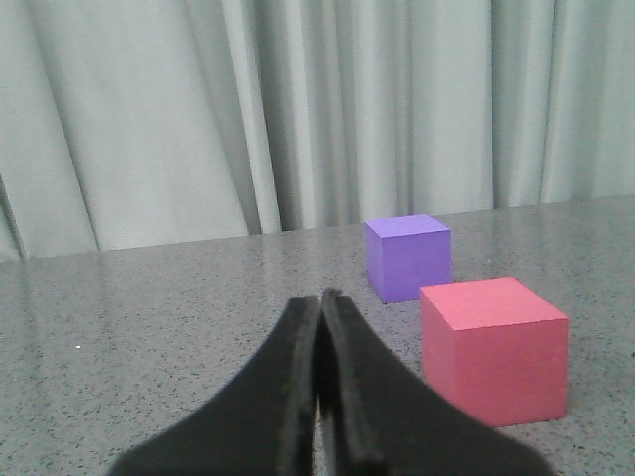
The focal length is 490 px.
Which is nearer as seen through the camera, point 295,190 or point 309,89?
point 309,89

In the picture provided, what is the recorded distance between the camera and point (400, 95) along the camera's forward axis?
67.3 cm

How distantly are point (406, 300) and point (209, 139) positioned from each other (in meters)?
0.352

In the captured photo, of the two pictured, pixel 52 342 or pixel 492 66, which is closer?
pixel 52 342

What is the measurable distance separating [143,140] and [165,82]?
0.079 meters

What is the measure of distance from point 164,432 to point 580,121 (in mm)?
767

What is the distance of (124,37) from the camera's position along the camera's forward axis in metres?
0.599

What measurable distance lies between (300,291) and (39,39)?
447 millimetres

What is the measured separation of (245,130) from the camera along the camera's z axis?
2.109 ft

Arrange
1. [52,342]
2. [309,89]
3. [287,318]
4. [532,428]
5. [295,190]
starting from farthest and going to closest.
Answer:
1. [295,190]
2. [309,89]
3. [52,342]
4. [532,428]
5. [287,318]

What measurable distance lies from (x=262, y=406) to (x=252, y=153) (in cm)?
59.9

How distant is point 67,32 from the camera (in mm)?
595

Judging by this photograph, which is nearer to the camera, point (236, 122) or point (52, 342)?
point (52, 342)

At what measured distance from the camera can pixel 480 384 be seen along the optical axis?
0.252 metres

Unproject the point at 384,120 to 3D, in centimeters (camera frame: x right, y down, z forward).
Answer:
(8.9, -12.8, 65.5)

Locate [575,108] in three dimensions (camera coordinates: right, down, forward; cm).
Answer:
(36.0, -15.0, 68.5)

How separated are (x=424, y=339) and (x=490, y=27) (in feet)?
1.592

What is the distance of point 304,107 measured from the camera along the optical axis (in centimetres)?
64.4

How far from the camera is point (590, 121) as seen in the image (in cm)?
71.2

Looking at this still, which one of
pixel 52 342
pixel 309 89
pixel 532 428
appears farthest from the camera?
pixel 309 89

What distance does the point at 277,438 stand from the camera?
5.9 cm

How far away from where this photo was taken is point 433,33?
64.4cm

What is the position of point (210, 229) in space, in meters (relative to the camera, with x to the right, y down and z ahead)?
(-0.147, 0.019, 0.666)
